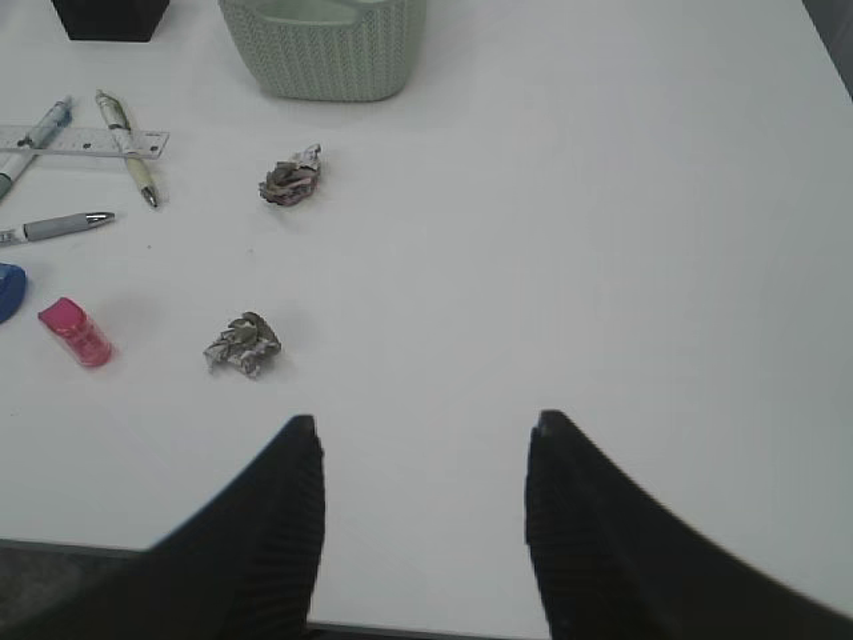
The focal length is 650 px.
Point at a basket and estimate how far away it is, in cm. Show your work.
Location: (327, 54)
Edge pixels: (239, 51), (417, 51)
Apparent span = 417 - 239 = 178 px
True span ≈ 13.4 cm
Depth = focal length × true span / apparent span = 650 × 13.4 / 178 = 48.9 cm
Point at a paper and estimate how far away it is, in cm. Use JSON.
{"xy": [241, 343], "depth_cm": 36.5}
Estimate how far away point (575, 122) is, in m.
0.507
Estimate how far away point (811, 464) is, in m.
0.346
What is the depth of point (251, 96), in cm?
53.1
